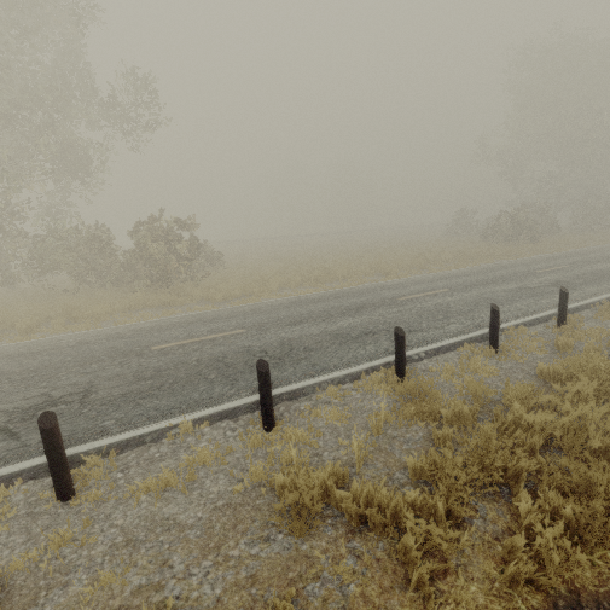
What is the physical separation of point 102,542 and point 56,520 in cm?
78

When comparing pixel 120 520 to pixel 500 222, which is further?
pixel 500 222

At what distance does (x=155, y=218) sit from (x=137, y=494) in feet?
47.8

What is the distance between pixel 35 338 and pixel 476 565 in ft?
41.0

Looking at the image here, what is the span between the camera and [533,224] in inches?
1057

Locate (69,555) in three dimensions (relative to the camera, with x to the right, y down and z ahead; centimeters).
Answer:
(-227, 242, 386)

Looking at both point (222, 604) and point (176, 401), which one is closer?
point (222, 604)

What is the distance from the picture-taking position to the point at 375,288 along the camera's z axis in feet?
48.6

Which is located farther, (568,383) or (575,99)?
(575,99)

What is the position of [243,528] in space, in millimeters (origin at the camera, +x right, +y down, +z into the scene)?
(-615, 2284, 3969)

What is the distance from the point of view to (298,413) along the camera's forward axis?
617 cm

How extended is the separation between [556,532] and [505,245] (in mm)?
25973

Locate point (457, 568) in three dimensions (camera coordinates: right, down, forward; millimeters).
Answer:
(1388, 2388, 3407)

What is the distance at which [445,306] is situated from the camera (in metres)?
11.1

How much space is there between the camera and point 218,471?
194 inches

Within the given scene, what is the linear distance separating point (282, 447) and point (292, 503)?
1596 millimetres

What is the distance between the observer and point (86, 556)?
383cm

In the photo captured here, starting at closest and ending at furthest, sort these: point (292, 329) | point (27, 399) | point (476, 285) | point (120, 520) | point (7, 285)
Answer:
point (120, 520)
point (27, 399)
point (292, 329)
point (476, 285)
point (7, 285)

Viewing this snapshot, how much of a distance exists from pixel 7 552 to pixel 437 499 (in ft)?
14.0

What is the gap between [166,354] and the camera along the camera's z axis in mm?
8689

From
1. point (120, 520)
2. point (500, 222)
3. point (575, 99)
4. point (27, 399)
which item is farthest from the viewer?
point (575, 99)

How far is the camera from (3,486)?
4.73 meters

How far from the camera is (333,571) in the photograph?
3408mm
